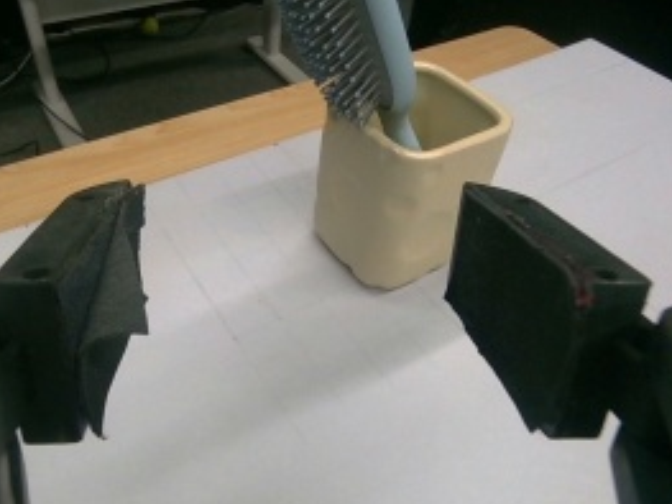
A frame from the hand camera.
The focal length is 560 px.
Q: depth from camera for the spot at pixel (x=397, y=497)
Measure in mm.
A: 268 millimetres
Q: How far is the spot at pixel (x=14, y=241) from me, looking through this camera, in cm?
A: 34.3 centimetres
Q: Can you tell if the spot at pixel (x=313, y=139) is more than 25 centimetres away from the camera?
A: yes
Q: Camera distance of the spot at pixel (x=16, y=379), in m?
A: 0.072 metres
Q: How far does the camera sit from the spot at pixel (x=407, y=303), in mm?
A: 353 millimetres
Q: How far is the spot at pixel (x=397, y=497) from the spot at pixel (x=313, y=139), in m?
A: 0.289 metres
